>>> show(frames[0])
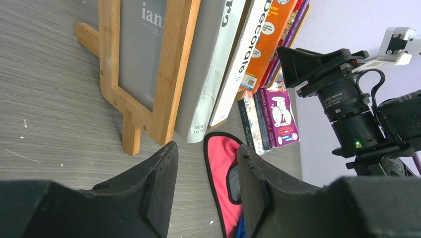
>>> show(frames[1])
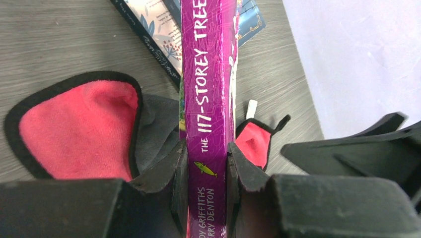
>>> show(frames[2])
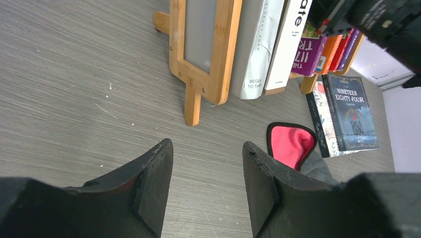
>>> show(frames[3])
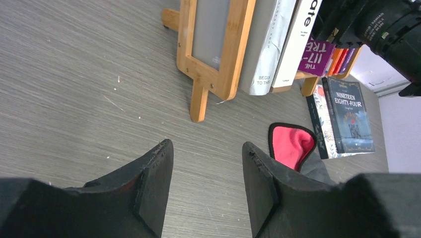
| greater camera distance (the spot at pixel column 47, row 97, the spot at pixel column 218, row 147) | The spot at pixel column 218, row 147. |
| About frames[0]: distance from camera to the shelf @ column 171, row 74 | 8.7 inches. |
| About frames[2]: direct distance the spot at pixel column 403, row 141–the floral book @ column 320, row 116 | 16.4 inches. |
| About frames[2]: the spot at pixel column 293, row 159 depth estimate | 18.1 inches. |
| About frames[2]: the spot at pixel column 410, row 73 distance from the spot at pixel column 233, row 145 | 29.6 inches. |
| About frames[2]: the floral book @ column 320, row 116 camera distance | 20.8 inches. |
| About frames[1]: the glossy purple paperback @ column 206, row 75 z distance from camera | 4.3 inches. |
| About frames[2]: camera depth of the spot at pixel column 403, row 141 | 27.7 inches. |
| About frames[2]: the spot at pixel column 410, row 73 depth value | 28.8 inches. |
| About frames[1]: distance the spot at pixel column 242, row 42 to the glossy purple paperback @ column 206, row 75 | 9.1 inches. |
